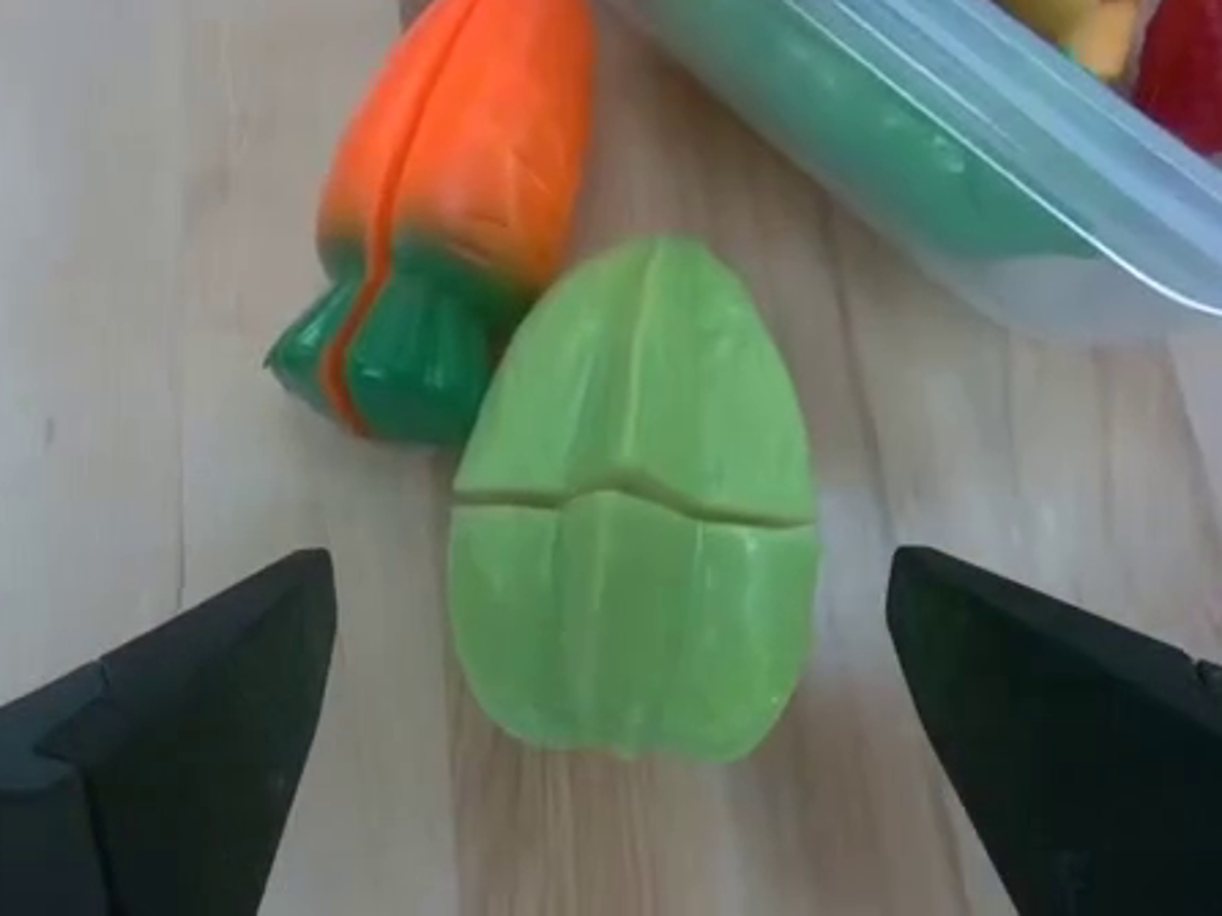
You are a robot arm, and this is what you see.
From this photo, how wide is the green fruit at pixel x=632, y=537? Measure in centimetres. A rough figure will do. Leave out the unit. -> 5
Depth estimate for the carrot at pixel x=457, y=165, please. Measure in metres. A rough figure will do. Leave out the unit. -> 0.13
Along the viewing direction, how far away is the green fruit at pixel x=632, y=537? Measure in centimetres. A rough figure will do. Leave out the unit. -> 12
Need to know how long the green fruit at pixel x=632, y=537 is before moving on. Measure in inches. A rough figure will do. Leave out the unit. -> 3
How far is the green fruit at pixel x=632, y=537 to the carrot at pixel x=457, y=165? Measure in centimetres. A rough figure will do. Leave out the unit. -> 6
